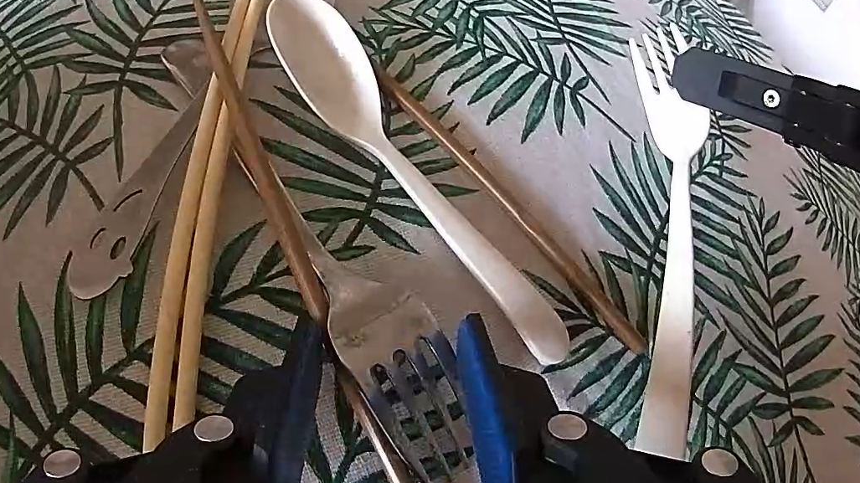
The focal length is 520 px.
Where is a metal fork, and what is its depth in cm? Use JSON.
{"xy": [389, 341], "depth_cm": 11.9}
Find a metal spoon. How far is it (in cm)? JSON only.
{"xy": [315, 42], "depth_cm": 17.4}
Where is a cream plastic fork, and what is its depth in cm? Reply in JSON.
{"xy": [677, 125], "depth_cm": 15.5}
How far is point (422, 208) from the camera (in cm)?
16.1
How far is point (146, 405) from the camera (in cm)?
11.3
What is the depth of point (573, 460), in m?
0.068
